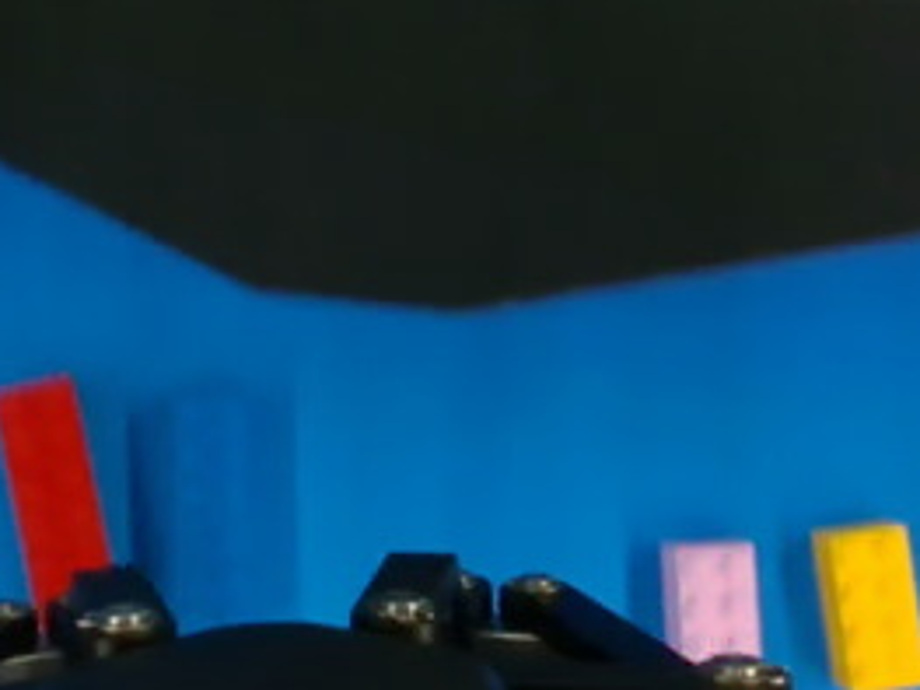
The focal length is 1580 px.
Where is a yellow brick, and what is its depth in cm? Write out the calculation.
Location: (869, 604)
Edges: (822, 615), (919, 602)
Apparent size = √((919 - 822)² + (615 - 602)²) = 98 px
Physical size ≈ 2.0 cm
Distance from the camera = focal length · physical size / apparent size = 1580 · 2.0 / 98 = 32.2 cm
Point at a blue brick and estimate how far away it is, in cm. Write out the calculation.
Location: (218, 492)
Edges: (131, 506), (295, 501)
Apparent size = √((295 - 131)² + (506 - 501)²) = 164 px
Physical size ≈ 3.4 cm
Distance from the camera = focal length · physical size / apparent size = 1580 · 3.4 / 164 = 32.8 cm
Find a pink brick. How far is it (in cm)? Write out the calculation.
Location: (711, 593)
Edges: (662, 600), (757, 600)
Apparent size = 757 - 662 = 95 px
Physical size ≈ 1.9 cm
Distance from the camera = focal length · physical size / apparent size = 1580 · 1.9 / 95 = 31.6 cm
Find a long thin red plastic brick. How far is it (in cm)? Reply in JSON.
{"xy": [50, 488], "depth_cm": 31.6}
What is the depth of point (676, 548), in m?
0.324
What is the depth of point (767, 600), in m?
0.332
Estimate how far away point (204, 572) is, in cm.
32.2
